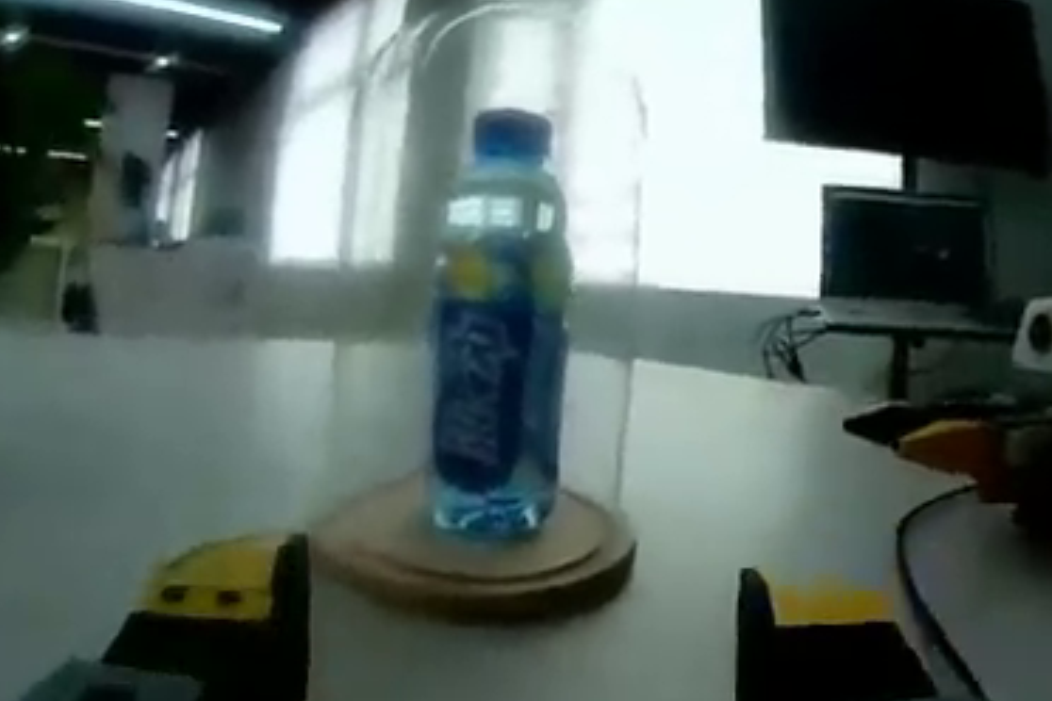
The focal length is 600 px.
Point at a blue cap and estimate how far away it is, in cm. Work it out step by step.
Pixel: (510, 134)
Edges: (473, 134), (550, 134)
Span in pixels = 550 - 473 = 77 px
Actual span: about 3.7 cm
Distance from the camera = focal length * actual span / span in pixels = 600 * 3.7 / 77 = 28.8 cm
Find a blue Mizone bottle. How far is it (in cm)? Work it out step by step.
Pixel: (504, 250)
Edges: (433, 321), (563, 328)
Span in pixels = sqrt((563 - 433)^2 + (328 - 321)^2) = 130 px
Actual span: about 6.1 cm
Distance from the camera = focal length * actual span / span in pixels = 600 * 6.1 / 130 = 28.2 cm
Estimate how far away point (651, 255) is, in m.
1.775
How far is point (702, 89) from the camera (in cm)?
168.2
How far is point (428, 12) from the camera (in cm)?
279.0
